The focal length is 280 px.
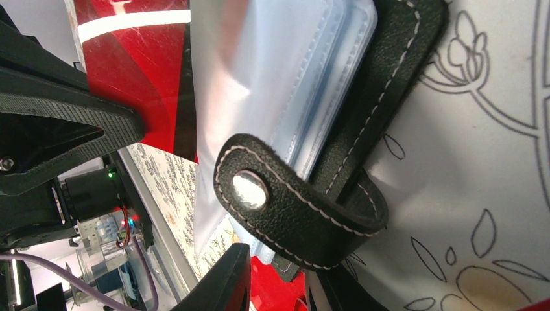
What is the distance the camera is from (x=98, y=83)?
11.1cm

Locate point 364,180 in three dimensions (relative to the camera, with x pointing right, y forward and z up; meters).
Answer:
(0.022, 0.070, -0.006)

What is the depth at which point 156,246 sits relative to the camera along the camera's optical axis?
341 mm

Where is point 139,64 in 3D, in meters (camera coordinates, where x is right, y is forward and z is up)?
(-0.053, 0.107, 0.036)

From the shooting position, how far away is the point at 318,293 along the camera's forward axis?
0.07 meters

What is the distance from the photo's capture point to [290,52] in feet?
0.22

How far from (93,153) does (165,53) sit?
0.203 feet

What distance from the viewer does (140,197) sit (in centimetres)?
33.8

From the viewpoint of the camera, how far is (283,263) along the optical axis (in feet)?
0.35

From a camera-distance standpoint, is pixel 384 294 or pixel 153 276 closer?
pixel 384 294

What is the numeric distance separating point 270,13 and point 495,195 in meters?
0.06

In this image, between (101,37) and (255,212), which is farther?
(101,37)

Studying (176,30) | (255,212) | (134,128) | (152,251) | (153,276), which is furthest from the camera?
(153,276)

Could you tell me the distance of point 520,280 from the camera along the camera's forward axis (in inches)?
2.00

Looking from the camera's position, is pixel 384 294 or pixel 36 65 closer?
pixel 384 294

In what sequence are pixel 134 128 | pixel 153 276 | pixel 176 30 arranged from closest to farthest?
pixel 176 30, pixel 134 128, pixel 153 276

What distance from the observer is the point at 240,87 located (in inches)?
3.39

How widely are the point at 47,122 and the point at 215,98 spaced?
0.10 metres

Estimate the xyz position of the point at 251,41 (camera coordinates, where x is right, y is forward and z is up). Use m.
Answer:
(-0.007, 0.077, 0.033)

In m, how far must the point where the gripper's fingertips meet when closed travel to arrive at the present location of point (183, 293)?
0.25

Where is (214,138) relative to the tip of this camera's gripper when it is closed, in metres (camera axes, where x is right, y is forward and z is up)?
(-0.026, 0.013, 0.042)

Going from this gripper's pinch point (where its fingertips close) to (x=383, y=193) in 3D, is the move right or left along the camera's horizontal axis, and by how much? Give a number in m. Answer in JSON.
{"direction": "right", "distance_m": 0.025}

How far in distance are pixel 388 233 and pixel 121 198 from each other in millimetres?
383

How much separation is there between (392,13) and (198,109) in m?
0.08

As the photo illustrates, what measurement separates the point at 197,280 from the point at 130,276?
1.833 ft

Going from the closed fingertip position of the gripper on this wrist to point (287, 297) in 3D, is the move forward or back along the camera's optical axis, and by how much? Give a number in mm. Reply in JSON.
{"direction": "forward", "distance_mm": 24}

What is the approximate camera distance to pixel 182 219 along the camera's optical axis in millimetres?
227
